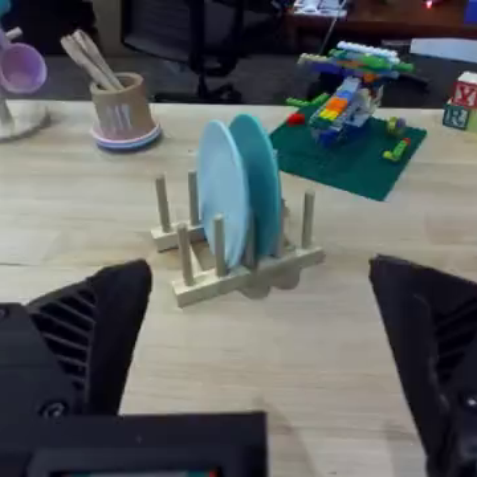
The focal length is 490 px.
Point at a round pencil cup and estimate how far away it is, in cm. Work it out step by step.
Location: (126, 123)
Opposite edges: (97, 115), (148, 99)
Apparent size = sqrt((148 - 97)^2 + (115 - 99)^2) = 53 px
True size: about 5.7 cm
Depth = focal length * true size / apparent size = 490 * 5.7 / 53 = 52.7 cm
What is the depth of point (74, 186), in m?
0.499
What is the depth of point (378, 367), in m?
0.331
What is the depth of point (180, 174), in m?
0.516
